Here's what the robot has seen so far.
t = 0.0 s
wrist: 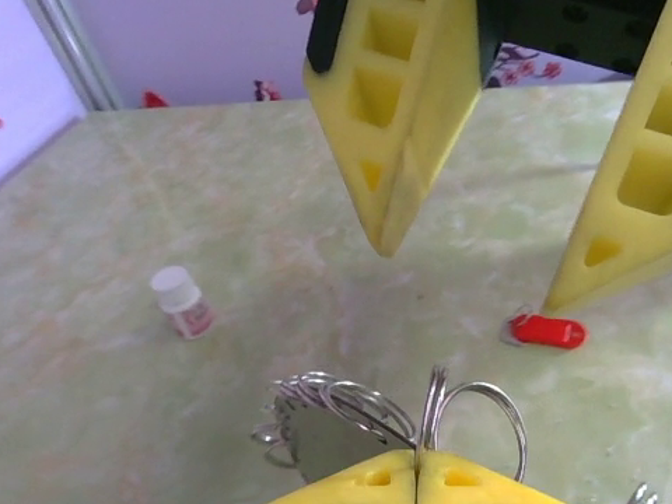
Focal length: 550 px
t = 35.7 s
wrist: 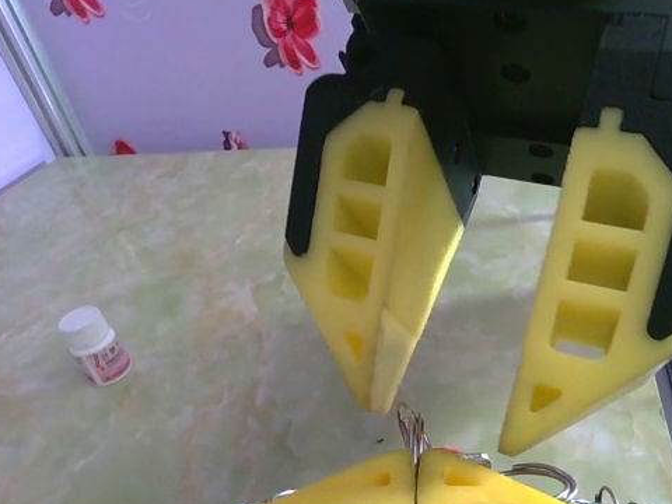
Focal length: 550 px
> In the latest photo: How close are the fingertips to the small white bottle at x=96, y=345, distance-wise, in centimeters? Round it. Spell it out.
thirty-four centimetres
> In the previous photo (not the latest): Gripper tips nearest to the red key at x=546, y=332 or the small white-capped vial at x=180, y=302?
the red key
